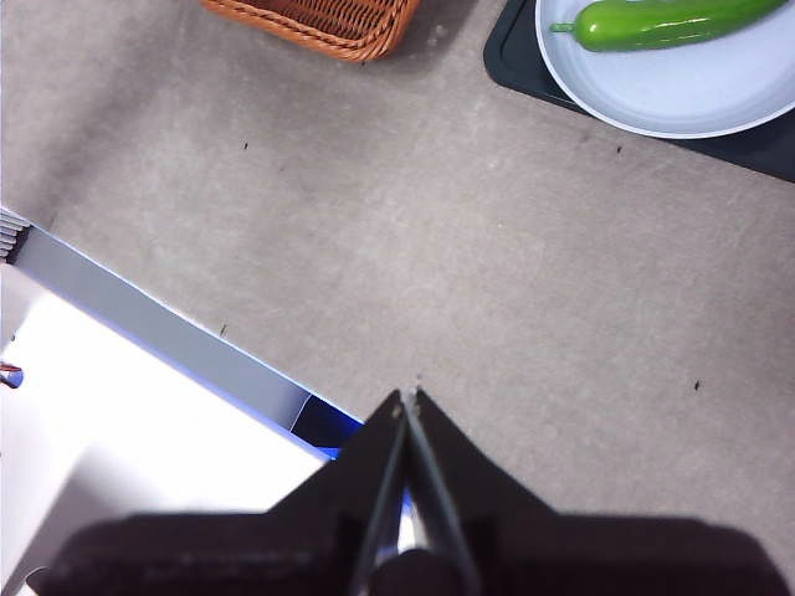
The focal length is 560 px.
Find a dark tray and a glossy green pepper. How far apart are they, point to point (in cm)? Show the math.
Dark tray: at (763, 148), depth: about 35.8 cm
Glossy green pepper: at (609, 25), depth: about 37.2 cm
Difference across the image: about 12.6 cm
Depth difference = 37.2 - 35.8 = 1.4 cm
Straight-line distance = sqrt(difference across the image^2 + depth difference^2) = sqrt(12.6^2 + 1.4^2) = 12.7 cm
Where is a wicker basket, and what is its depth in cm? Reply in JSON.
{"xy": [377, 34], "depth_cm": 39.1}
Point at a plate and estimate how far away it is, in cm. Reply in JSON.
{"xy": [724, 86], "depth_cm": 36.7}
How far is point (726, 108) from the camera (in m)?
0.362
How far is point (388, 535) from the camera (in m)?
0.098
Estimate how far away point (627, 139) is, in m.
0.389
